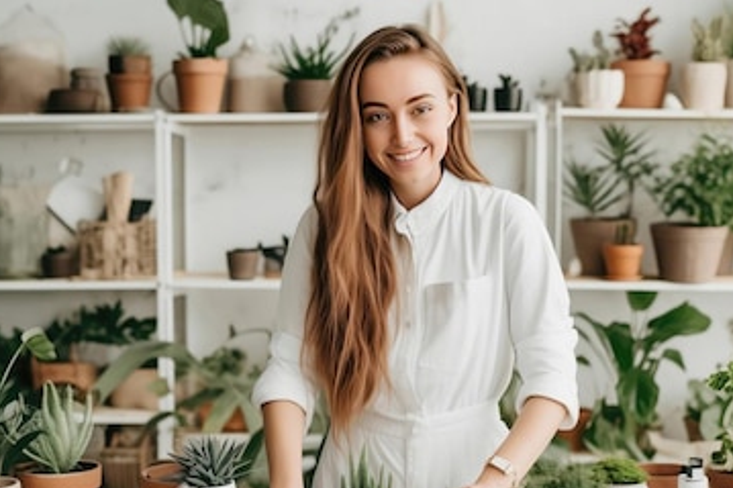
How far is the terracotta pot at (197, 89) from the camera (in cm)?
372.1
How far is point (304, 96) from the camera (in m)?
3.703
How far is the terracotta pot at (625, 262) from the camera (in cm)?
366.4
